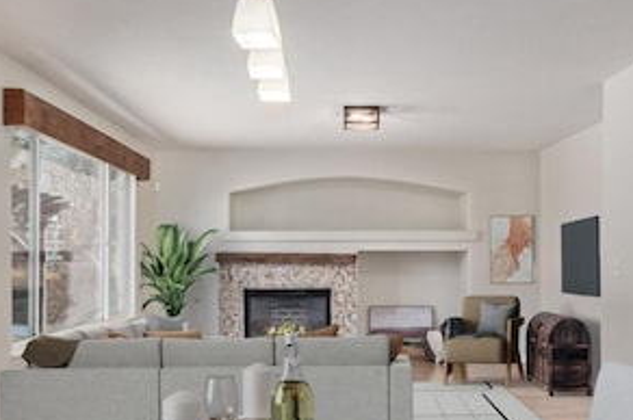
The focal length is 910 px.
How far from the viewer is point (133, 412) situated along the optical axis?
448 centimetres

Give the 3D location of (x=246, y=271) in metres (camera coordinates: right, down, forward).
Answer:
(-0.75, 0.67, 9.72)

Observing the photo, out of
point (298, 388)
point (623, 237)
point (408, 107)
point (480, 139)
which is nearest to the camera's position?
point (298, 388)

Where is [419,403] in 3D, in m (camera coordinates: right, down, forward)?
(0.83, 1.56, 7.18)

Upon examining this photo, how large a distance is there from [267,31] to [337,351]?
2.52 metres

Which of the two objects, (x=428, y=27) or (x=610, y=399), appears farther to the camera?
(x=428, y=27)

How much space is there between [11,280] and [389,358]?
2422mm

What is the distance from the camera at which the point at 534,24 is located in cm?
467

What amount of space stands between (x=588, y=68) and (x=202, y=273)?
4986 millimetres

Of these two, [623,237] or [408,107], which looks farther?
[408,107]

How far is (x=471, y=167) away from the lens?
9.72 m

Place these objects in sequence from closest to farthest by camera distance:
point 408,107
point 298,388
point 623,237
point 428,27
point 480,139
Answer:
1. point 298,388
2. point 428,27
3. point 623,237
4. point 408,107
5. point 480,139

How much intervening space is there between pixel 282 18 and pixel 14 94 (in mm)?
1784

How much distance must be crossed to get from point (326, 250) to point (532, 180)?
7.68 ft

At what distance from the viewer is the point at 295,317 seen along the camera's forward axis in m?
9.94

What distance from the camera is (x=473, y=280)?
970cm

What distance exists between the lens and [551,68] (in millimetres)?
5669

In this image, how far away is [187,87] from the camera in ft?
20.6

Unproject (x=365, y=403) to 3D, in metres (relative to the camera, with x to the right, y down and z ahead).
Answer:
(0.25, 0.98, 4.53)

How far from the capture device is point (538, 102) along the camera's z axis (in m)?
6.85

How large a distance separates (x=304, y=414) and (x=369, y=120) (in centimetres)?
548

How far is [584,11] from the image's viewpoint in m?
4.41

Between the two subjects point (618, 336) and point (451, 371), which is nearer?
point (618, 336)
